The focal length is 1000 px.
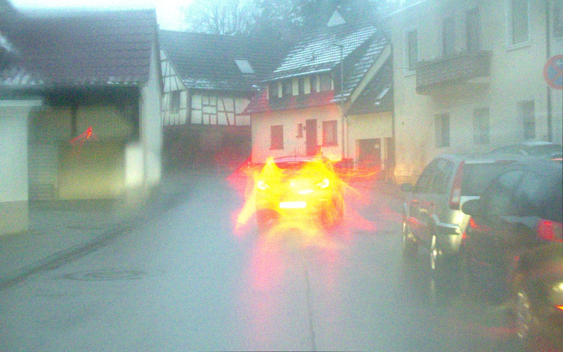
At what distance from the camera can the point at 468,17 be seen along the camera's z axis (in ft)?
116

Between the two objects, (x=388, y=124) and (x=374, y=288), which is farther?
(x=388, y=124)

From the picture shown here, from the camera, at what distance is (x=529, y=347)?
777 centimetres

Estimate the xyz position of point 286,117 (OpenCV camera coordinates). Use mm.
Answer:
(382, -3232, 59793)

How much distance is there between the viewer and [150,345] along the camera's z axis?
830cm

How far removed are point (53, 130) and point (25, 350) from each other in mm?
23492

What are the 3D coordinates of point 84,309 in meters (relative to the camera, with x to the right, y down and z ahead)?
(-1.97, 1.37, 10.11)

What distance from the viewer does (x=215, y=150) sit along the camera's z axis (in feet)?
205

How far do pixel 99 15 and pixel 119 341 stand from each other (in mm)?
23353

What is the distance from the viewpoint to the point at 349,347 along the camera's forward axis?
8.01 metres

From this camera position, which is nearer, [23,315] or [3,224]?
[23,315]

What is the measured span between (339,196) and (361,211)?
50cm

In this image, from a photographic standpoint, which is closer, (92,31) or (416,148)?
(92,31)

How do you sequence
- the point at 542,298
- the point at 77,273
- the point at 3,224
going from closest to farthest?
the point at 542,298, the point at 77,273, the point at 3,224

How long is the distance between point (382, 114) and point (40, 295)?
4111cm

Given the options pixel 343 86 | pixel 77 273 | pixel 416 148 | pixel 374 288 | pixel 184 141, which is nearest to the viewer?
pixel 374 288

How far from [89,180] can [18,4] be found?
249 inches

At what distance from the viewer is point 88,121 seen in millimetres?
30768

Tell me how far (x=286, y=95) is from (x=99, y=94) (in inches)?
1251

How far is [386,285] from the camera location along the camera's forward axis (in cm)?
1171

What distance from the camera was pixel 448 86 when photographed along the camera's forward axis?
114 ft

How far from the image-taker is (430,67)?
36.1 metres

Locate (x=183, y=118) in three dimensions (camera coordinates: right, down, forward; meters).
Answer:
(-6.00, -3.33, 62.77)
